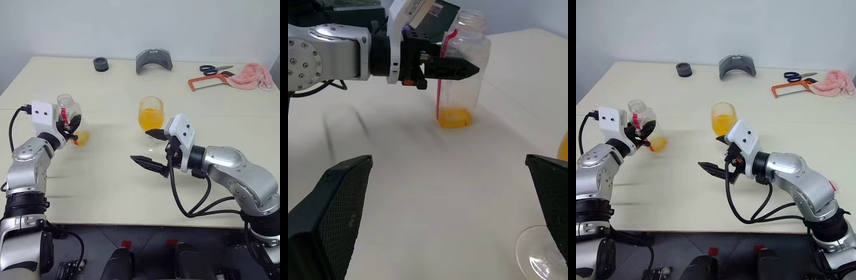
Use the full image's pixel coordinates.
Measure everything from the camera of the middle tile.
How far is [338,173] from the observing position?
0.244ft

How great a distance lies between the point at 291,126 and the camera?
361mm

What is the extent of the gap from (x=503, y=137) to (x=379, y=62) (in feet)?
0.657

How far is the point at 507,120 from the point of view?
37.0 centimetres

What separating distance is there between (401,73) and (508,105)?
0.212 m

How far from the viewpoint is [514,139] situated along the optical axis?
0.334 m

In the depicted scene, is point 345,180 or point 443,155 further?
point 443,155

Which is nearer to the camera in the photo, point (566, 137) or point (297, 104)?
point (566, 137)

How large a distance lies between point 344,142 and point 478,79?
210 mm

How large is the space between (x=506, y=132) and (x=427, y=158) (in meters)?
0.131

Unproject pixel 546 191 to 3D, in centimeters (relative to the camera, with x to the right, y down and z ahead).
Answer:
(4.5, 2.0, 8.8)

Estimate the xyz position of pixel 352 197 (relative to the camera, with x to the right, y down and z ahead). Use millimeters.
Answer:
(-25, 19, 76)

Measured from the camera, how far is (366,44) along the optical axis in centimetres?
26.2

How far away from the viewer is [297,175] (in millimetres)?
284

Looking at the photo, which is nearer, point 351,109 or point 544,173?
point 544,173

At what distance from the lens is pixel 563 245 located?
77mm

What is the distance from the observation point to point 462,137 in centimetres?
33.6
